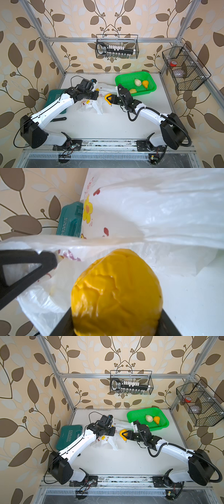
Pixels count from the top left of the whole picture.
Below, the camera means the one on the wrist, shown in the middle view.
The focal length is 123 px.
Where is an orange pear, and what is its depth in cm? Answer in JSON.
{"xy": [117, 297], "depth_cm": 6.7}
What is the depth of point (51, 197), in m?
0.616
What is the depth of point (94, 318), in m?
0.067
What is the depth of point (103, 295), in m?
0.069
